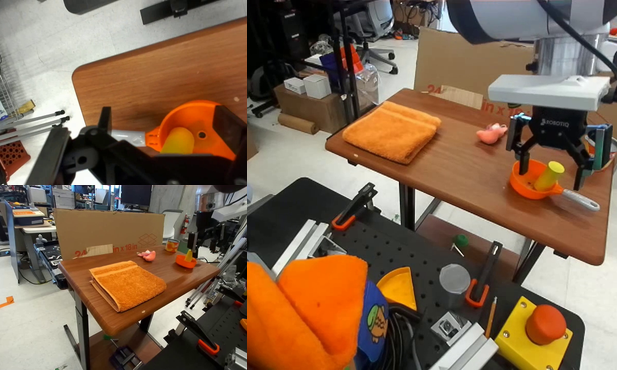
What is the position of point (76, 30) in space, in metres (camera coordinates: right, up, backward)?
(-0.268, 0.359, -1.096)

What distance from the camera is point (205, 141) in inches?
8.42

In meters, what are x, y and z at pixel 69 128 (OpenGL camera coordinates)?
(-0.354, -0.236, -1.261)

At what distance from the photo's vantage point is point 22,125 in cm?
135.5

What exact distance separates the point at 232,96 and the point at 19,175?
5.486 feet

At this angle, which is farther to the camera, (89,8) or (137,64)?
(89,8)

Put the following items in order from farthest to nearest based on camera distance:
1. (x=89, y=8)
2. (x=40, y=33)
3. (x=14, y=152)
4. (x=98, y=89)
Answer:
(x=14, y=152), (x=40, y=33), (x=89, y=8), (x=98, y=89)

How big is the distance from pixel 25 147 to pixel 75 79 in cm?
134.9

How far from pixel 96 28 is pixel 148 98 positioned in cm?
90.9

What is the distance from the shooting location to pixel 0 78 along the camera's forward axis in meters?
1.303

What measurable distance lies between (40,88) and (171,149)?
1.235 m

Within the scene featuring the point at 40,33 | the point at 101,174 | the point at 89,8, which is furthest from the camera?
the point at 40,33

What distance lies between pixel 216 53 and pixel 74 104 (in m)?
1.098

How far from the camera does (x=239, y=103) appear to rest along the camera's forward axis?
0.685 feet

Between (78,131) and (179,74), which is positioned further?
(78,131)

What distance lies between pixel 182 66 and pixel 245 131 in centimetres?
11.4

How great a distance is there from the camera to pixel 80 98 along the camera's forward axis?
0.896 feet

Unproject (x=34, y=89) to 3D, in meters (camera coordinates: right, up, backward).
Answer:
(-0.595, 0.018, -1.280)

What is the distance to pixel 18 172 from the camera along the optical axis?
57.18 inches

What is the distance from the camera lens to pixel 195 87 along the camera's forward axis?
0.724 ft

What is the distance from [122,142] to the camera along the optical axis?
9.8 cm

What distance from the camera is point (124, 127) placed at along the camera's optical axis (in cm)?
26.2

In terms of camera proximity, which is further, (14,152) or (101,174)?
(14,152)
